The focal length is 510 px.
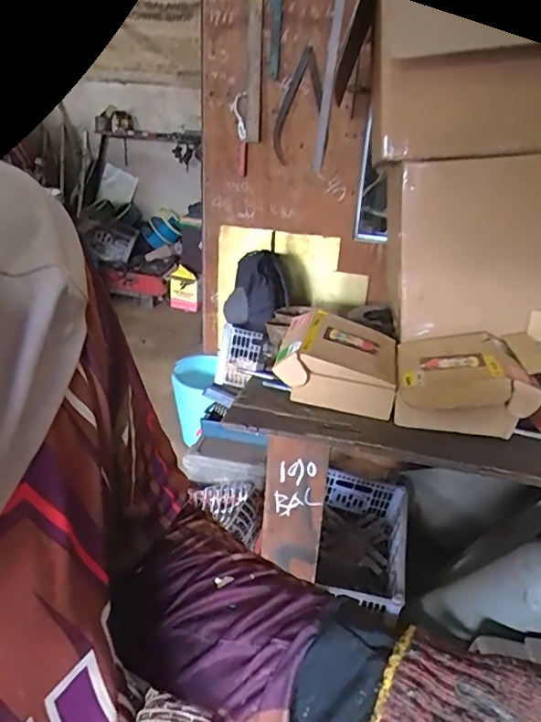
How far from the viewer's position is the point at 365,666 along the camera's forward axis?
23.2 cm

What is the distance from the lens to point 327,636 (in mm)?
242

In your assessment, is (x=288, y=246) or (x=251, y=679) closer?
(x=251, y=679)

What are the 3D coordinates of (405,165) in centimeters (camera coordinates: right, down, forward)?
(27.9, -40.4, 105.5)

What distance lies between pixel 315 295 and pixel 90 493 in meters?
1.811

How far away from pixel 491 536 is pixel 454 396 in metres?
0.818

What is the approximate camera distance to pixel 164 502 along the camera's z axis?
1.025 feet

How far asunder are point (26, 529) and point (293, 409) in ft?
2.885

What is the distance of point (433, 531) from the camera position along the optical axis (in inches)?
64.66

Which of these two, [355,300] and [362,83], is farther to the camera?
[355,300]

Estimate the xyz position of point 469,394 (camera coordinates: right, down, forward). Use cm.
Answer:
(36.5, 6.1, 93.6)

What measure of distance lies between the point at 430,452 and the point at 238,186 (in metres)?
1.269

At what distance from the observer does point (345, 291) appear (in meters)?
1.906

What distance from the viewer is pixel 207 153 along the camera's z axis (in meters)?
1.779

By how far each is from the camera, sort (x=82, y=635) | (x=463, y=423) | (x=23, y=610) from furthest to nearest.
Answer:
(x=463, y=423) → (x=82, y=635) → (x=23, y=610)

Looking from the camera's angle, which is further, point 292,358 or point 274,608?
point 292,358

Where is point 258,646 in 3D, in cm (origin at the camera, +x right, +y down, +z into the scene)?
(-0.6, 14.3, 25.5)

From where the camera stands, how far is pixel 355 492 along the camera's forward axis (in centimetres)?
159.4

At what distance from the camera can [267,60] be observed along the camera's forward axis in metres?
1.562

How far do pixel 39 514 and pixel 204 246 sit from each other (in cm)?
189.8

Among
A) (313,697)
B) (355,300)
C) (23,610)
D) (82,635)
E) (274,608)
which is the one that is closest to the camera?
(23,610)

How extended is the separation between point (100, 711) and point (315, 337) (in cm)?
92.4

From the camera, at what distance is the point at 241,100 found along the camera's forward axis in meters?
1.653
